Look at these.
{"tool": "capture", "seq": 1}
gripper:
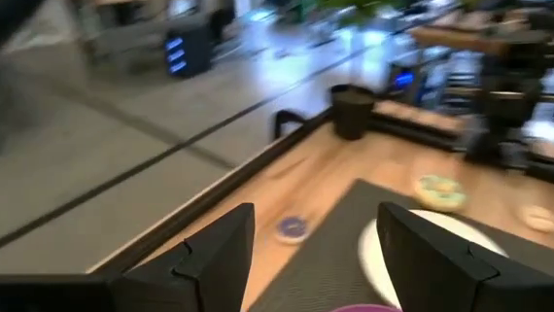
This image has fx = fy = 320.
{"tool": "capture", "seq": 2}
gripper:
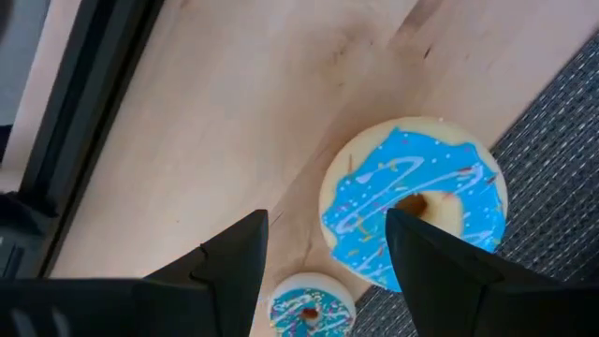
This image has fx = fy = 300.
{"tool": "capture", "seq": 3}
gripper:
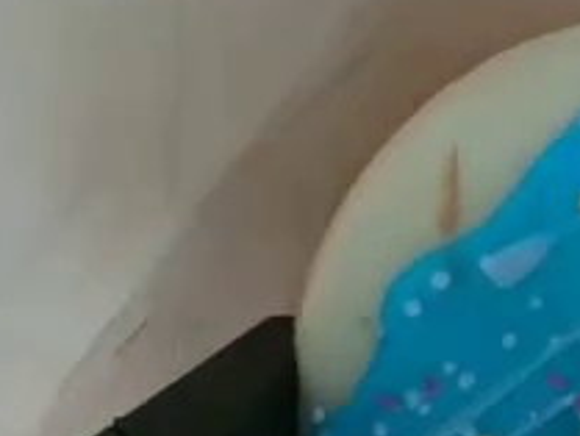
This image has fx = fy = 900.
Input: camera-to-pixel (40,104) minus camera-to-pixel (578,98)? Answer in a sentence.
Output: The difference in camera distance, pixel (40,104) minus pixel (578,98), is 0.04 metres.
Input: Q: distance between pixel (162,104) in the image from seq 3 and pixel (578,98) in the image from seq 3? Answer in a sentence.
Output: Going straight from pixel (162,104) in the image from seq 3 to pixel (578,98) in the image from seq 3 covers 0.06 metres.
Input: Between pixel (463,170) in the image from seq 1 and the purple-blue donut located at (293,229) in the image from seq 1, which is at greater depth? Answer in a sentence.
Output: Of the two, pixel (463,170) in the image from seq 1 and the purple-blue donut located at (293,229) in the image from seq 1, the farther is pixel (463,170) in the image from seq 1.
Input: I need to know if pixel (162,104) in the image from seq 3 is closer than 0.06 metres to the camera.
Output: no
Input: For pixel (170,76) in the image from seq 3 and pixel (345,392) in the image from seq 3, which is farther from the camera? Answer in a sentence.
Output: Comparing pixel (345,392) in the image from seq 3 and pixel (170,76) in the image from seq 3, the more distant object is pixel (170,76) in the image from seq 3.
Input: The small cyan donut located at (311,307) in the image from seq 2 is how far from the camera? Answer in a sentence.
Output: The distance between the lens and the small cyan donut located at (311,307) in the image from seq 2 is 0.16 metres.
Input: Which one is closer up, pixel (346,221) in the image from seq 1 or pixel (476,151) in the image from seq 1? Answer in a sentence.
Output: Of pixel (346,221) in the image from seq 1 and pixel (476,151) in the image from seq 1, the one in front from the camera's view is pixel (346,221) in the image from seq 1.
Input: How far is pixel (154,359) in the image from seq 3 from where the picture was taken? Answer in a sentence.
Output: From where the picture was taken, pixel (154,359) in the image from seq 3 is about 0.14 metres away.
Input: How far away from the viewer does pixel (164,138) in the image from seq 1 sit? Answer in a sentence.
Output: The estimated depth of pixel (164,138) in the image from seq 1 from the camera is 2.37 metres.
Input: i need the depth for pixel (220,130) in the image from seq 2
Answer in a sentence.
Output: From the lens, pixel (220,130) in the image from seq 2 is about 0.15 metres away.
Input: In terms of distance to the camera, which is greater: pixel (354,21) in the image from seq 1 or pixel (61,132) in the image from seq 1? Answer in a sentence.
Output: Of the pair pixel (354,21) in the image from seq 1 and pixel (61,132) in the image from seq 1, the one farther out is pixel (61,132) in the image from seq 1.
